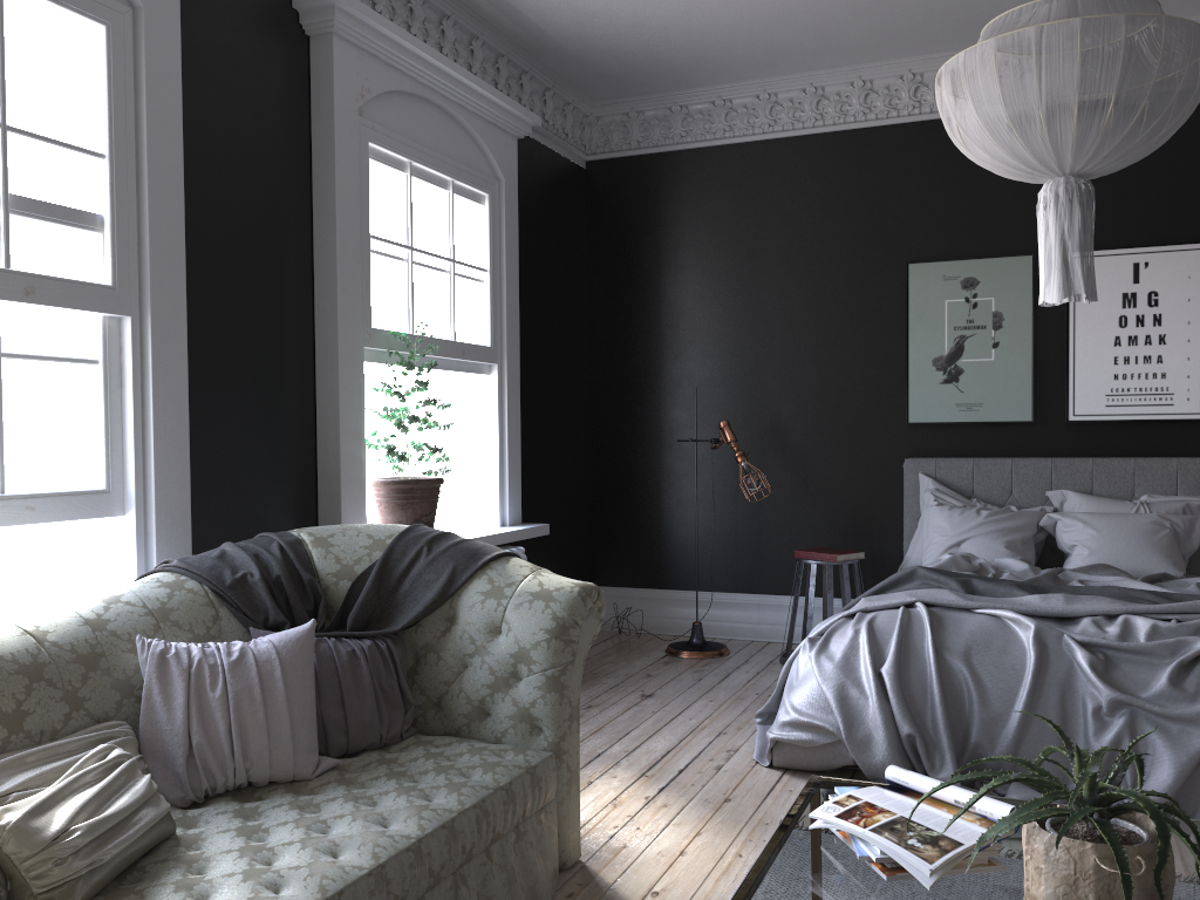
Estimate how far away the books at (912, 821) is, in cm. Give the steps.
Edges: (815, 809), (984, 846)
Real span: about 37.1 cm
Span in the image = sqrt((984 - 815)^2 + (846 - 809)^2) = 173 px
Focal length: about 1040 px
Distance = focal length * real span / span in the image = 1040 * 37.1 / 173 = 223.0 cm
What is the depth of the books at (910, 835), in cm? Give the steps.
Edges: (811, 817), (1010, 806)
Real span: about 41.2 cm
Span in the image = sqrt((1010 - 811)^2 + (817 - 806)^2) = 199 px
Distance = focal length * real span / span in the image = 1040 * 41.2 / 199 = 215.3 cm
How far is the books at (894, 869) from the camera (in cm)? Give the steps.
Edges: (829, 830), (1001, 846)
Real span: about 36.3 cm
Span in the image = sqrt((1001 - 829)^2 + (846 - 830)^2) = 173 px
Distance = focal length * real span / span in the image = 1040 * 36.3 / 173 = 218.2 cm
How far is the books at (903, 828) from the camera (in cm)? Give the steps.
Edges: (835, 797), (947, 853)
Real span: about 26.6 cm
Span in the image = sqrt((947 - 835)^2 + (853 - 797)^2) = 125 px
Distance = focal length * real span / span in the image = 1040 * 26.6 / 125 = 221.3 cm
